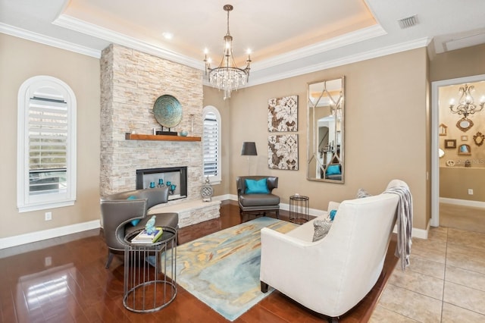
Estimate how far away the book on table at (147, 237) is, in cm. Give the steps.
Edge pixels: (130, 240), (162, 233)
Actual span ≈ 32.3 cm
Span in the image = √((162 − 130)² + (240 − 233)²) = 33 px
Focal length ≈ 240 px
Depth = focal length × actual span / span in the image = 240 × 32.3 / 33 = 234.9 cm
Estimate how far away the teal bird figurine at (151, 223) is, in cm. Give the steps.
Edge pixels: (152, 216), (151, 234)
Actual span ≈ 18.6 cm
Span in the image = √((152 − 151)² + (234 − 216)²) = 18 px
Depth = focal length × actual span / span in the image = 240 × 18.6 / 18 = 248.0 cm
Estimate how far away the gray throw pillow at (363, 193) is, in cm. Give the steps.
Edge pixels: (356, 195), (371, 195)
Actual span ≈ 17.2 cm
Span in the image = 371 − 356 = 15 px
Depth = focal length × actual span / span in the image = 240 × 17.2 / 15 = 275.2 cm
